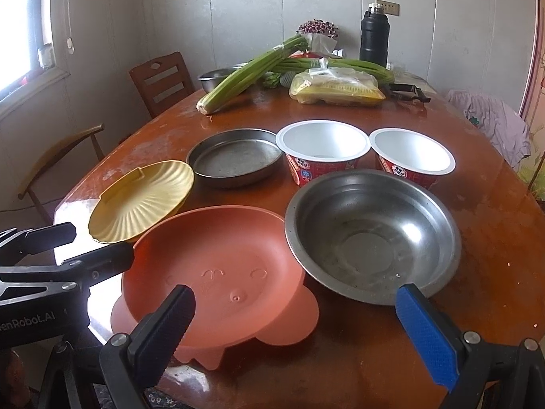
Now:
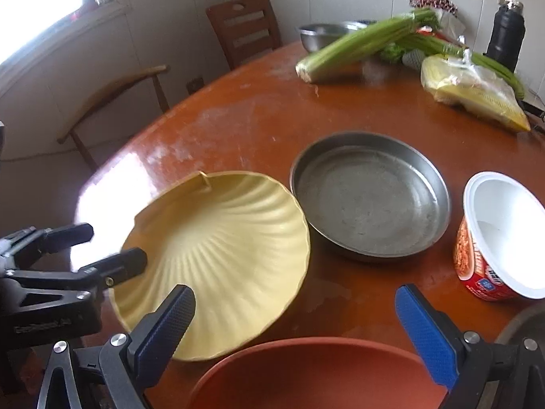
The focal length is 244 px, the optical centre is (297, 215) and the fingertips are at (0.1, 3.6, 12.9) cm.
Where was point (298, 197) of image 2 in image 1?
[191, 167]
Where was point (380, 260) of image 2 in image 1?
[239, 182]
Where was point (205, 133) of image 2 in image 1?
[138, 157]
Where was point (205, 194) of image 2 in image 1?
[141, 180]
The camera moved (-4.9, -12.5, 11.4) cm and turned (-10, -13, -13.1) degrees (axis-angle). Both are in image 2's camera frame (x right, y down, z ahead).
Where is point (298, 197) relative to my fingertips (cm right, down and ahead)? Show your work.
In image 1: (191, 167)
Lens distortion: too large to triangulate
Depth by eye ≈ 19.7 cm
Right of the camera = (x - centre x) · depth / focal length = (298 - 297) · 19.7 / 244 = 0.1 cm
Down from the camera = (y - centre y) · depth / focal length = (197 - 215) · 19.7 / 244 = -1.5 cm
Offset = (right, down, depth) - fingertips = (0.1, -1.5, 19.7) - (0.1, 3.6, 12.9) = (0.0, -5.1, 6.8) cm
Is that point where the fingertips would close? no
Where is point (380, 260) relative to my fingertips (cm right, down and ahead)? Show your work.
In image 1: (239, 182)
Lens distortion: small
Corrected for the turn = (239, 182) rotated by (10, 13, 13.1) degrees = (308, 132)
Parallax in y = 132 - 260 = -128 px
Pixels from centre = 132 - 215 = -83 px
Depth = (focal length · move down - pixels from centre · move ahead) / parallax = (244 · (-12.5) - (-83) · 11.4) / (-128) = (-3050 - (-946.2)) / (-128) = -2103.8 / (-128) = 16.4 cm
Right of the camera ≈ 5.9 cm
Down from the camera ≈ 3.2 cm
Offset = (right, down, depth) - fingertips = (5.9, 3.2, 16.4) - (0.1, 3.6, 12.9) = (5.8, -0.4, 3.5) cm
Is that point where the fingertips would close? no
